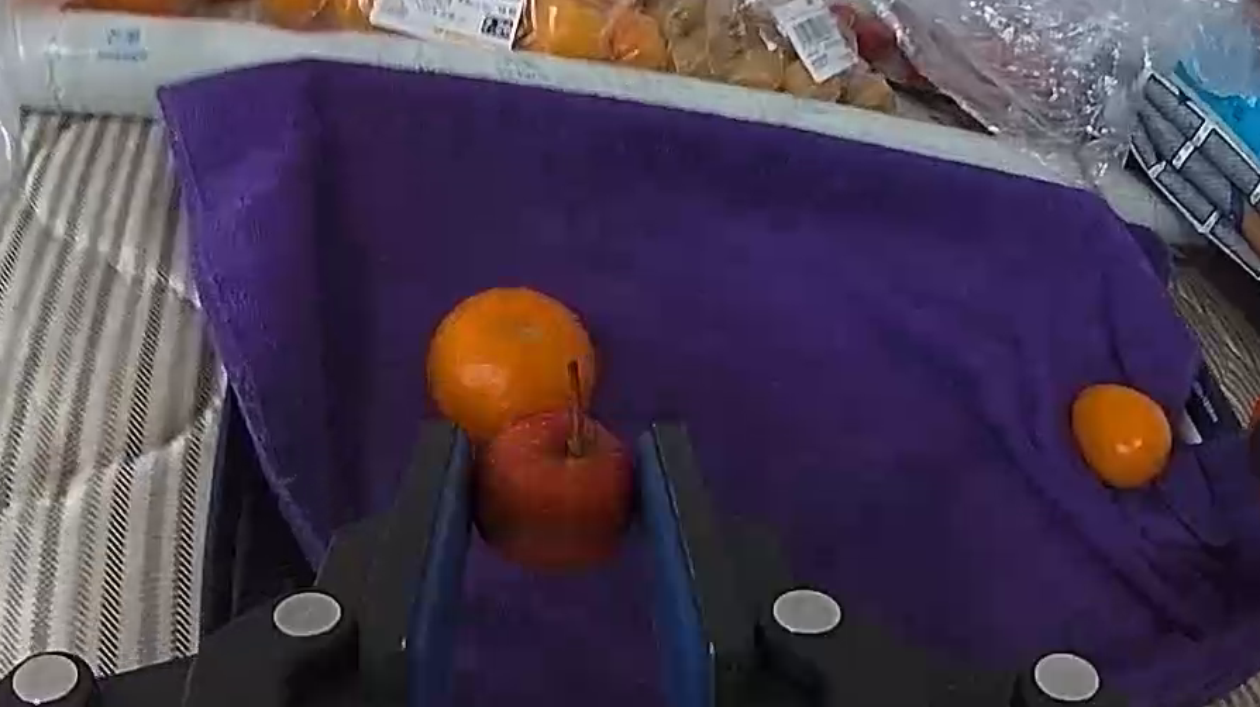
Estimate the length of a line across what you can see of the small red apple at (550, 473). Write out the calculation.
Actual size ≈ 2.1 cm
Opposite edges: (540, 414), (566, 568)
Size in pixels = √((566 - 540)² + (568 - 414)²) = 156 px
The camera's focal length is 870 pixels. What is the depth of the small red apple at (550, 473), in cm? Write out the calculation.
Depth = focal length · actual size / size in pixels = 870 · 2.1 / 156 = 11.7 cm
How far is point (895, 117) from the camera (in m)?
0.362
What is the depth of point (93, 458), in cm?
18.2
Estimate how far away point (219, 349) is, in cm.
17.3
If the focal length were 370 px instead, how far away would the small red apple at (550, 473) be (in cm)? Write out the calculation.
Depth = focal length · actual size / size in pixels = 370 · 2.1 / 156 = 5.0 cm
